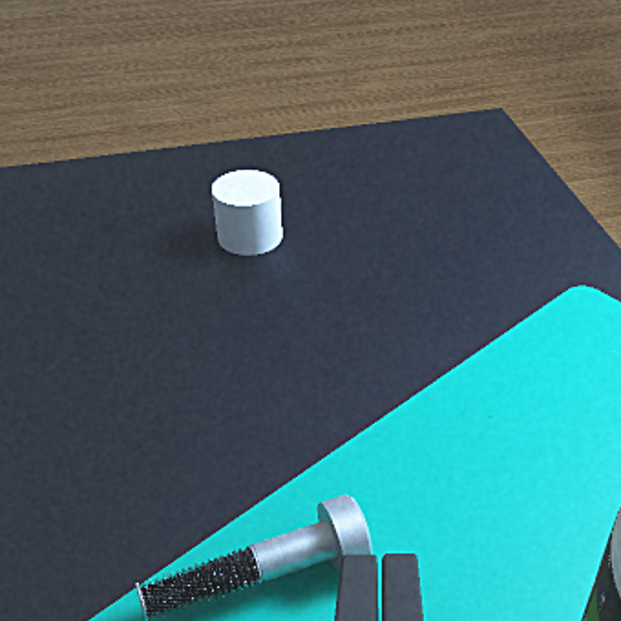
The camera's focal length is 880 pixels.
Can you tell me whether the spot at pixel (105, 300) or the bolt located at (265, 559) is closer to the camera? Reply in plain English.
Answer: The bolt located at (265, 559), I think.
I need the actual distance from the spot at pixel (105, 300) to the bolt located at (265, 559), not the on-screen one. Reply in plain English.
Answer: 162 mm
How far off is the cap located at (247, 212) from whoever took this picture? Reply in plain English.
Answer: I'd say 385 mm.
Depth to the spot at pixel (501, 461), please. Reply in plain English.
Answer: Depth: 299 mm.
